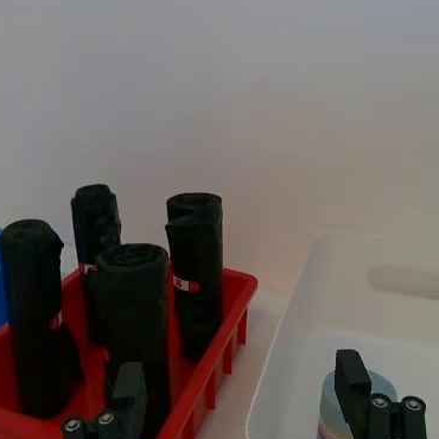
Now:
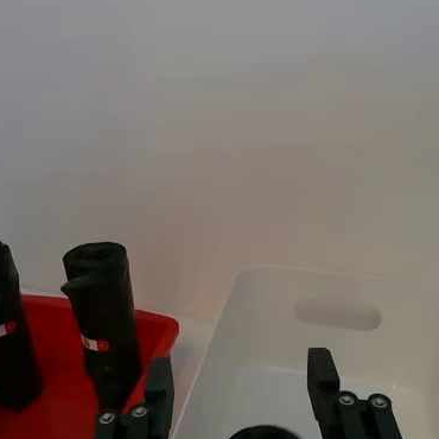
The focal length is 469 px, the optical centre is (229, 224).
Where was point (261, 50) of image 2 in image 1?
[350, 30]
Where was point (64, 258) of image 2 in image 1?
[167, 201]
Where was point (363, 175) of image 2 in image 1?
out of view
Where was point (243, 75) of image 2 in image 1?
[331, 54]
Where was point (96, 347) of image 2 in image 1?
[187, 287]
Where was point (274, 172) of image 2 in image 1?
[353, 146]
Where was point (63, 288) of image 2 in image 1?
[166, 228]
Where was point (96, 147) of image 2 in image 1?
[188, 120]
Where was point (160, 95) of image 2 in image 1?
[252, 72]
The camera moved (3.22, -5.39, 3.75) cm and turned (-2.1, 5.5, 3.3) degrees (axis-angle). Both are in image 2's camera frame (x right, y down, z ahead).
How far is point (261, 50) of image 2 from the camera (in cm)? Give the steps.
Match in image 1: (350, 30)
Lens distortion: small
Corrected for the turn = (350, 30) rotated by (2.1, -5.5, -3.3) degrees = (293, 8)
Disparity in y = 8 − 50 = -42 px
Pixels from centre = 8 − 224 = -216 px
Depth = (focal length × move down − pixels from centre × move ahead) ÷ disparity = (469 × (-5.39) − (-216) × 3.75) ÷ (-42) = (-2527.91 − (-810)) ÷ (-42) = -1717.91 ÷ (-42) = 40.9 cm
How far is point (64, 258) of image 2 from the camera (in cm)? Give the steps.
Match in image 1: (167, 201)
Lens distortion: small
Corrected for the turn = (167, 201) rotated by (2.1, -5.5, -3.3) degrees = (119, 188)
Disparity in y = 188 − 258 = -70 px
Pixels from centre = 188 − 224 = -36 px
Depth = (focal length × move down − pixels from centre × move ahead) ÷ disparity = (469 × (-5.39) − (-36) × 3.75) ÷ (-70) = (-2527.91 − (-135)) ÷ (-70) = -2392.91 ÷ (-70) = 34.2 cm
